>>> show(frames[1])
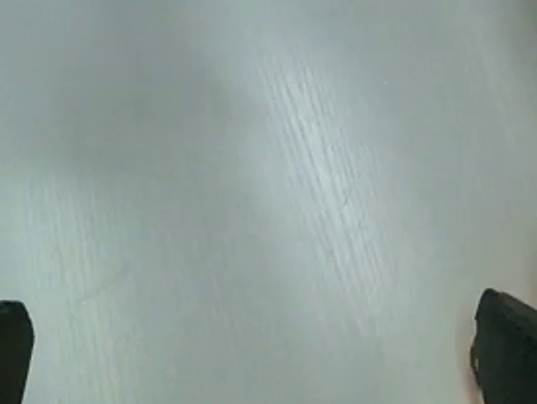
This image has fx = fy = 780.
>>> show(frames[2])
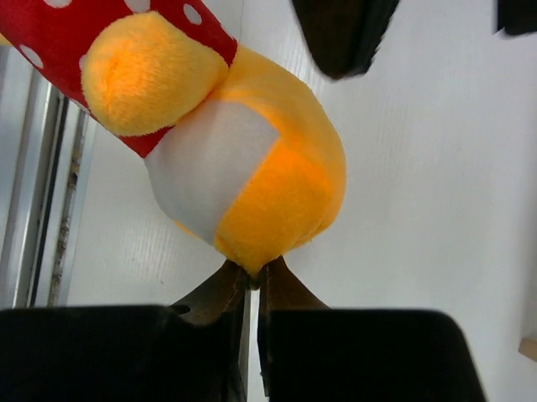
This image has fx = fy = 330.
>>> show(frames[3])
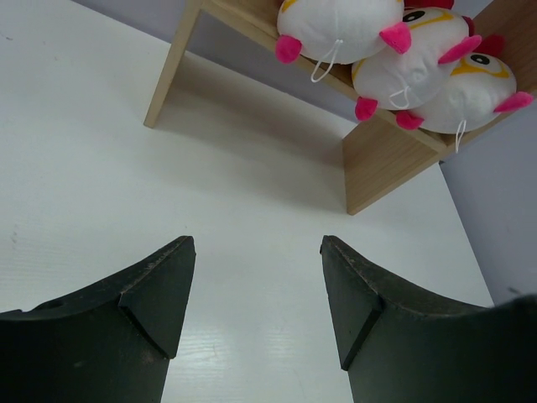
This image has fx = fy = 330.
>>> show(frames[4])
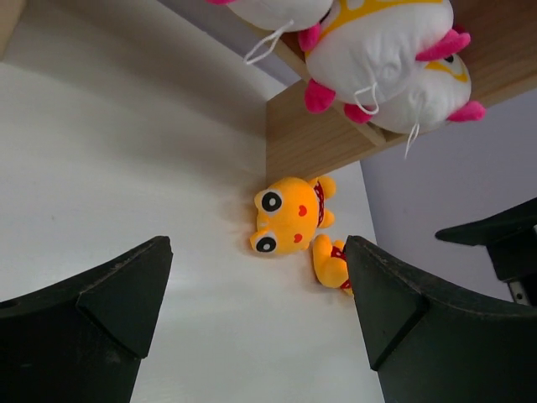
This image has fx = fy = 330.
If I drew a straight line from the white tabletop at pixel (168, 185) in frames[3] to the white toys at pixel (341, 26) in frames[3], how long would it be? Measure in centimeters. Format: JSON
{"answer_cm": 28.9}
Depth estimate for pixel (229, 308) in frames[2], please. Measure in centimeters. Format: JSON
{"answer_cm": 7.3}
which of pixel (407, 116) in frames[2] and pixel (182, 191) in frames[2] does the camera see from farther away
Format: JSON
{"answer": "pixel (407, 116) in frames[2]"}
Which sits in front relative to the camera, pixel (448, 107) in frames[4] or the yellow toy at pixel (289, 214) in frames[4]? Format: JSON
{"answer": "pixel (448, 107) in frames[4]"}
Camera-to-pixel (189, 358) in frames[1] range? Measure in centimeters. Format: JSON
{"answer_cm": 40.9}
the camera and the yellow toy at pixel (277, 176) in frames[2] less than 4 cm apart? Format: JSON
{"answer": false}
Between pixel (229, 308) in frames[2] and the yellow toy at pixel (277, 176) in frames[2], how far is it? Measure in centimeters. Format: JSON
{"answer_cm": 3.8}
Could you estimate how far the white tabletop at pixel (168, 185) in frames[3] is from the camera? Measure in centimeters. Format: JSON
{"answer_cm": 45.0}
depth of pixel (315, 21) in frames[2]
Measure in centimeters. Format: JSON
{"answer_cm": 6.1}
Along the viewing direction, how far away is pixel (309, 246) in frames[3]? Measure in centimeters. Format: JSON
{"answer_cm": 53.1}
